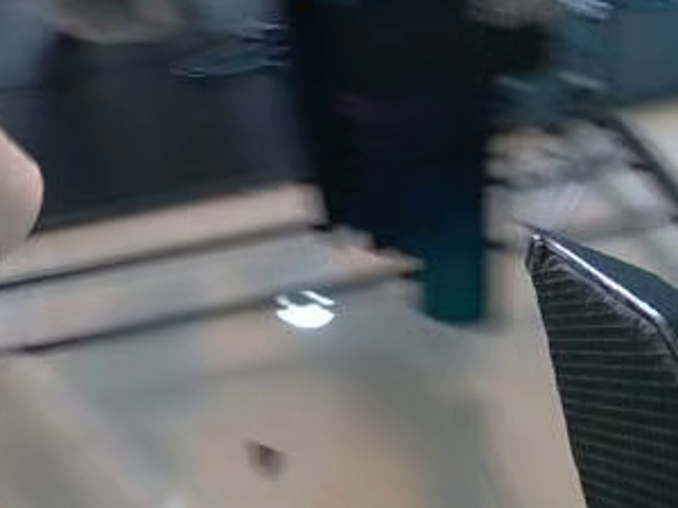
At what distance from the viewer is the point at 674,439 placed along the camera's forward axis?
8.8cm

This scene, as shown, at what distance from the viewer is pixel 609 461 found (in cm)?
10.0

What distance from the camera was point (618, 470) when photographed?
98 mm

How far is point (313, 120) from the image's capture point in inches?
37.26

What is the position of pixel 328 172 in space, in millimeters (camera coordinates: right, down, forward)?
(-12, -88, 988)

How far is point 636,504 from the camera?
3.73 inches

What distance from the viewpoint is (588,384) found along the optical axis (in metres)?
0.10

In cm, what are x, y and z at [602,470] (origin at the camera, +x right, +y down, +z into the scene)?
(2.6, 2.2, 10.3)

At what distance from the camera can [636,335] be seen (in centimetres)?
9.4

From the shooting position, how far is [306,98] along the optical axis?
3.107 ft

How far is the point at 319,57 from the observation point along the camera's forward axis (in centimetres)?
89.9
